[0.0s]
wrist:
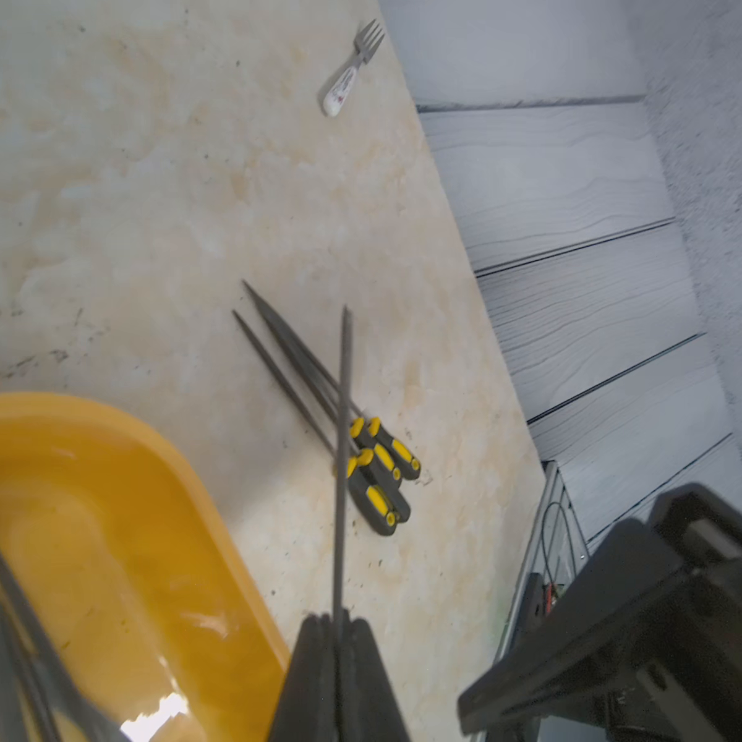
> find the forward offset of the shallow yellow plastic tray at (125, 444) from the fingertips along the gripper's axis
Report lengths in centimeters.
4
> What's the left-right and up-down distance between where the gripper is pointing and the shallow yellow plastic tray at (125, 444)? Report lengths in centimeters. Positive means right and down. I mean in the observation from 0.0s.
-6, -2
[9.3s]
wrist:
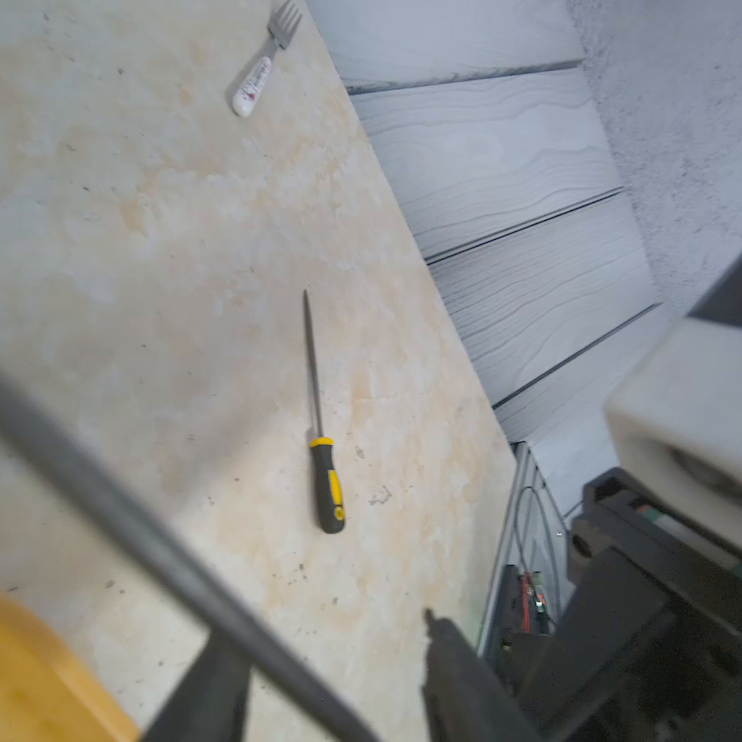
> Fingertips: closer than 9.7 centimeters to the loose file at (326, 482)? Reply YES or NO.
NO
